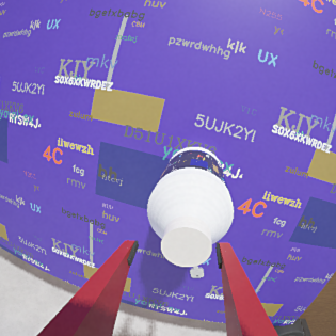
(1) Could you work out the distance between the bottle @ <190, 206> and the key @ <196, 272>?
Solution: 200mm
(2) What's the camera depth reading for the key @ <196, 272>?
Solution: 287mm
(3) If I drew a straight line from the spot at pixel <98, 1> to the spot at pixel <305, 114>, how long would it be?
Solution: 281mm
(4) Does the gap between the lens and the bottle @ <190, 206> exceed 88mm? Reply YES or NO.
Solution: YES
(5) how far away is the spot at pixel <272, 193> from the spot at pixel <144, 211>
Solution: 161mm
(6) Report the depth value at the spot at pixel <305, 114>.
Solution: 207mm
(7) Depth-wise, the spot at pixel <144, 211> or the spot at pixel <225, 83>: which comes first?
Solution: The spot at pixel <225, 83>
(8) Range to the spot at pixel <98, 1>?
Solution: 203mm
